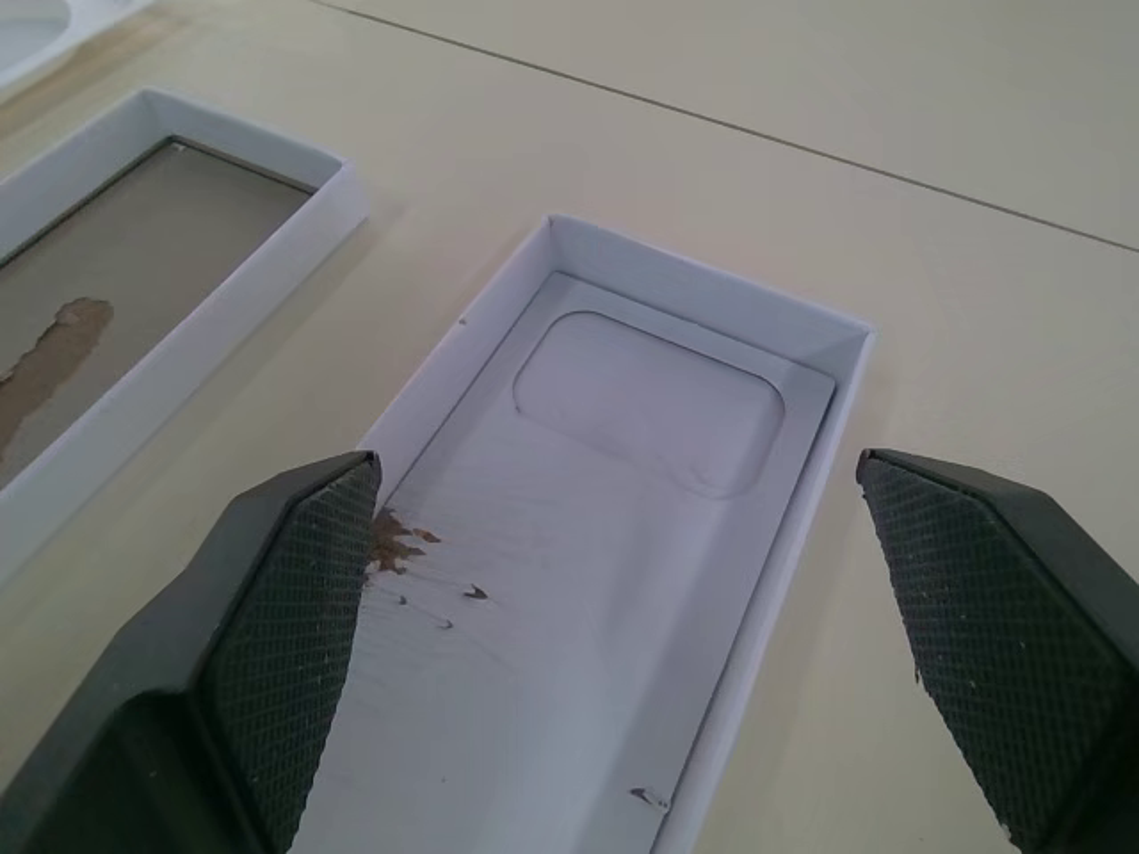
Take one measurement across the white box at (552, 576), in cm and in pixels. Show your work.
True size ≈ 9.3 cm
Endpoints: (401, 524), (762, 650)
Size in the image = sqrt((762 - 401)^2 + (650 - 524)^2) = 382 px
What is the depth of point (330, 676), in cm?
7.8
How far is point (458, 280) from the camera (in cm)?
23.3
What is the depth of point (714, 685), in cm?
16.0
